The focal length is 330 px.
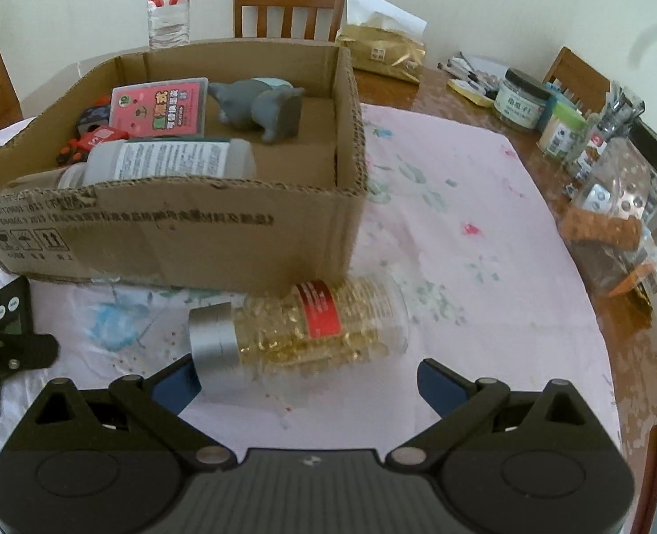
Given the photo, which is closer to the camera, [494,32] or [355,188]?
[355,188]

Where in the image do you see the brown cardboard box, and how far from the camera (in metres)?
(168, 236), 0.136 metres

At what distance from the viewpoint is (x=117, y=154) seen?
0.127 m

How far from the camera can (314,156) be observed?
0.235m

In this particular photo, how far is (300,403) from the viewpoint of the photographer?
0.490 ft

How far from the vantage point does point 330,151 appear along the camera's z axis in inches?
9.46

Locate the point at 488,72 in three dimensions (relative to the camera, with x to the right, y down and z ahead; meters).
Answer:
(0.570, -0.688, 0.919)

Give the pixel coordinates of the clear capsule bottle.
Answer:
(306, 329)

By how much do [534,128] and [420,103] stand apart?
0.607ft

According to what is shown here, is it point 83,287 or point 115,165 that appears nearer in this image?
point 115,165

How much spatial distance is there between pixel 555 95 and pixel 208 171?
0.490 m

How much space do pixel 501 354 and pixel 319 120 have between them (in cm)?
24.2

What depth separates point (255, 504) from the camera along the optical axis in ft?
0.133

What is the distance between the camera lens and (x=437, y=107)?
379mm

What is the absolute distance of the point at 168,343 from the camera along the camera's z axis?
6.21 inches

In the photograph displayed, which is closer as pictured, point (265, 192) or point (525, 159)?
point (265, 192)

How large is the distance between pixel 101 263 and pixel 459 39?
54.70 inches

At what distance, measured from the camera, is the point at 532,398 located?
0.076 m

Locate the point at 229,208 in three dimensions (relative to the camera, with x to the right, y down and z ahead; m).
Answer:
(-0.039, -0.023, 0.125)
